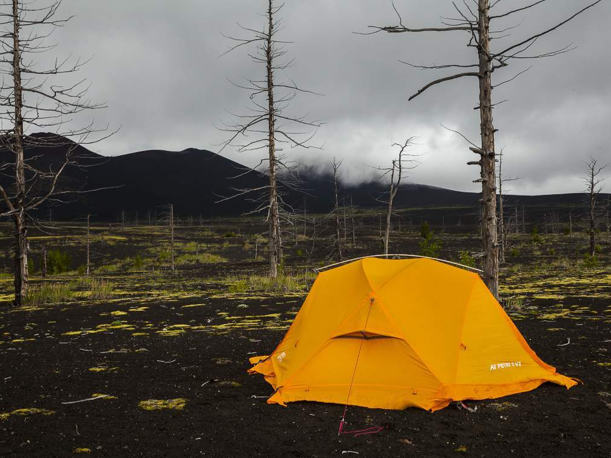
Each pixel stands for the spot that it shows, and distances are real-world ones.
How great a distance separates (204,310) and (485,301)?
10421 millimetres

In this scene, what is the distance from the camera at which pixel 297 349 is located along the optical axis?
6.56 metres

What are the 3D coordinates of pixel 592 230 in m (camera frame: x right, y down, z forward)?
(22.72, 0.13, 32.22)

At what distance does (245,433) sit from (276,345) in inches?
170

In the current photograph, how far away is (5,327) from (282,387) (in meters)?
10.0

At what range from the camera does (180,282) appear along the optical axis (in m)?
26.2

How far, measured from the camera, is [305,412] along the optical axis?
540cm

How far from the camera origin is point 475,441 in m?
4.34

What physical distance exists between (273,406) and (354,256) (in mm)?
38133

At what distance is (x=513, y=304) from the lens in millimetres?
12886

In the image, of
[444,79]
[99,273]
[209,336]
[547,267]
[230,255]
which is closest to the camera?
[444,79]

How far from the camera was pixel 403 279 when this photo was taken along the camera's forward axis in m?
6.54

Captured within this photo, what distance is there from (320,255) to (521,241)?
31.3 m

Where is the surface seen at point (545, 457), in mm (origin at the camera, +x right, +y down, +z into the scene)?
(2314, 2199, 3916)

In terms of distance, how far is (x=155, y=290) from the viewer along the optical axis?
22041 mm

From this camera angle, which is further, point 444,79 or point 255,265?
point 255,265

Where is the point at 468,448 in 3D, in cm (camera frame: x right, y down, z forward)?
(166, 224, 418)

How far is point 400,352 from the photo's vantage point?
5851mm

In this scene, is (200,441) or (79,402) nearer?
(200,441)

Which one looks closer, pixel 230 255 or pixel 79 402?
pixel 79 402

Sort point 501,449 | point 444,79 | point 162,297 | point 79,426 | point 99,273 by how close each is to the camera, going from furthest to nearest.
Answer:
point 99,273 → point 162,297 → point 444,79 → point 79,426 → point 501,449

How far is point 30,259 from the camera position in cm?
4413

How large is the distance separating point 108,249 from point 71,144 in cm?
4402
